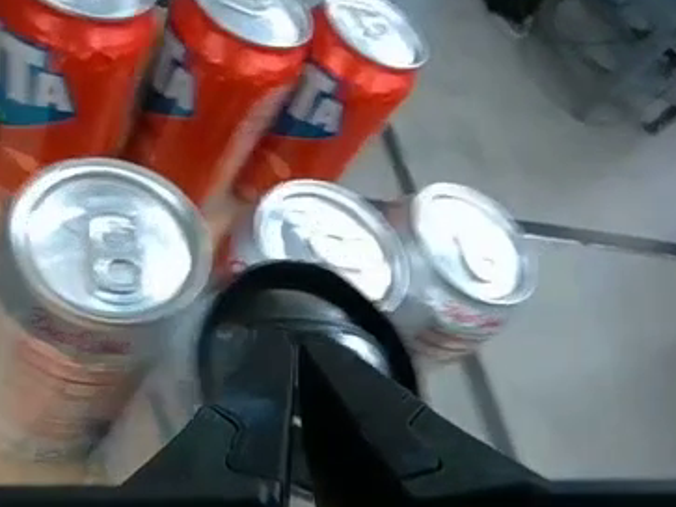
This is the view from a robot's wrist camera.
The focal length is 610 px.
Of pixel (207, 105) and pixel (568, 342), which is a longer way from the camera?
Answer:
Farther: pixel (568, 342)
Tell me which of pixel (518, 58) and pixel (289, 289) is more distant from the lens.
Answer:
Pixel (518, 58), by depth.
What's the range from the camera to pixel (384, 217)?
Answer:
Maybe 23.2 centimeters.
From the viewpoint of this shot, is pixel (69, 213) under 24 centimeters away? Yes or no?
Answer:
Yes.
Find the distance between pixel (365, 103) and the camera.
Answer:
Roughly 29.1 centimeters from the viewpoint.
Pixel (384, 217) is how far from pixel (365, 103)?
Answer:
8.2 centimeters or so.
